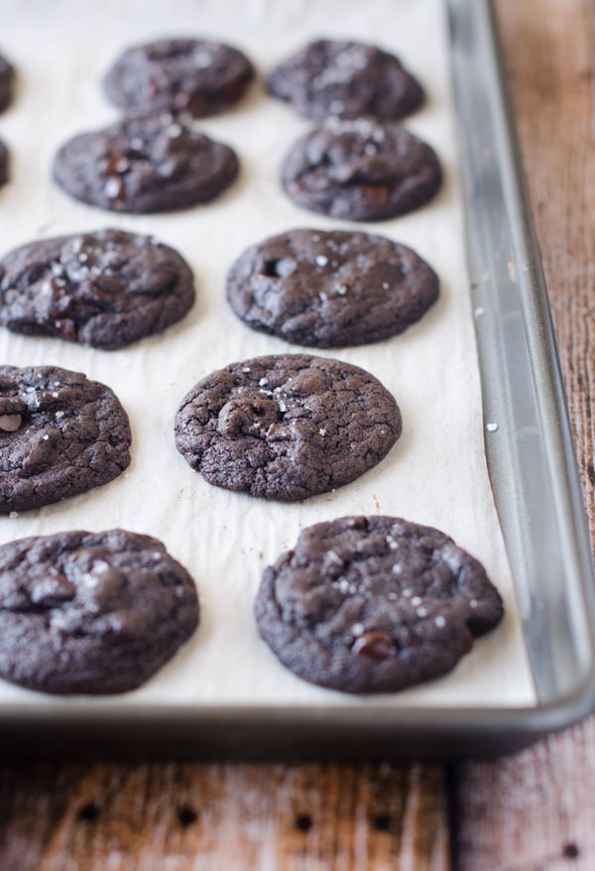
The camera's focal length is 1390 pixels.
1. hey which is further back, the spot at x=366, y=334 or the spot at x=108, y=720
The spot at x=366, y=334
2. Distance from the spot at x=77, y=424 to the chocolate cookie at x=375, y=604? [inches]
5.0 inches
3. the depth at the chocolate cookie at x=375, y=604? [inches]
16.6 inches
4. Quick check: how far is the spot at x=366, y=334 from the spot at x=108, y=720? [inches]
7.9 inches
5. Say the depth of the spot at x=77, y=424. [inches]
18.8 inches
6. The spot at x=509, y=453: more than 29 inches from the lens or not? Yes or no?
No
